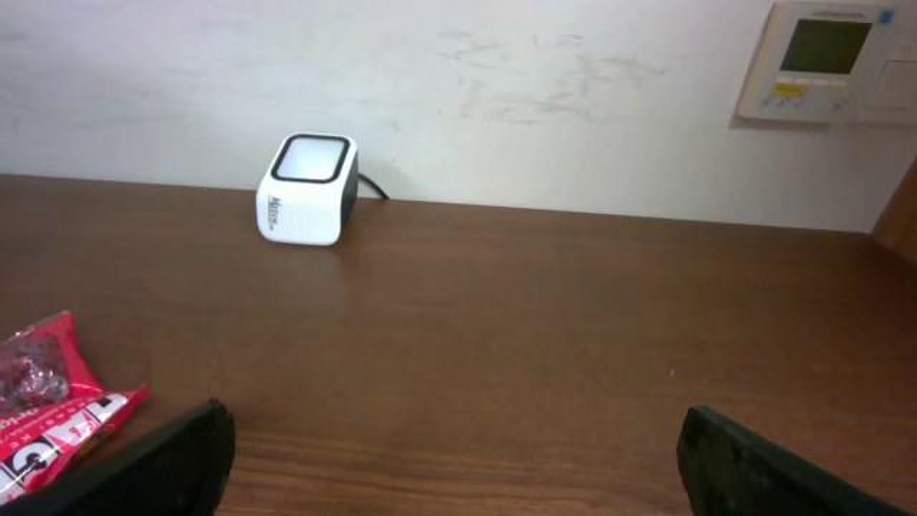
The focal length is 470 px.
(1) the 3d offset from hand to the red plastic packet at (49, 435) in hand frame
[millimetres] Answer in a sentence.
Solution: In the end effector's own frame, reaching the red plastic packet at (49, 435) takes a move of 216 mm left, 117 mm down and 110 mm forward.
